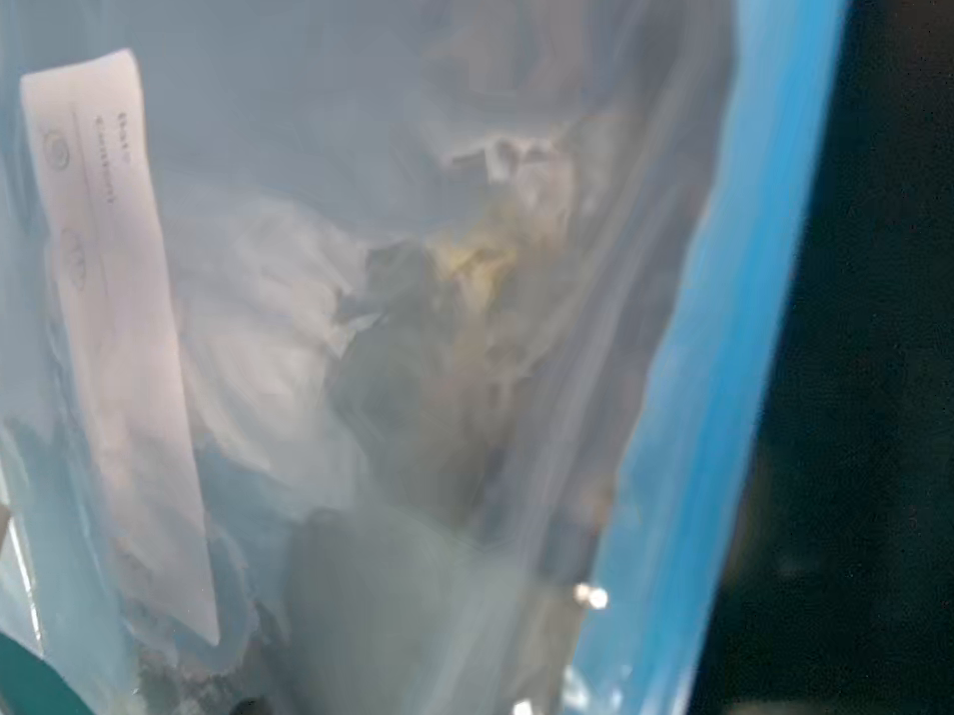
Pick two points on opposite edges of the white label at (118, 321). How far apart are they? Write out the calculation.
Real size ≈ 13.3 cm
Edge pixels: (76, 65), (167, 614)
Apparent size = √((167 - 76)² + (614 - 65)²) = 556 px
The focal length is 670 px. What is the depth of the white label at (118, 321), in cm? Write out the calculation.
Distance from the camera = focal length · real size / apparent size = 670 · 13.3 / 556 = 16.0 cm
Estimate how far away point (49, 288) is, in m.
0.187
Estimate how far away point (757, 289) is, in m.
0.074
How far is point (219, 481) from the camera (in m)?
0.154
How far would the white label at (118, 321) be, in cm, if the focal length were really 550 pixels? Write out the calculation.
Distance from the camera = focal length · real size / apparent size = 550 · 13.3 / 556 = 13.2 cm
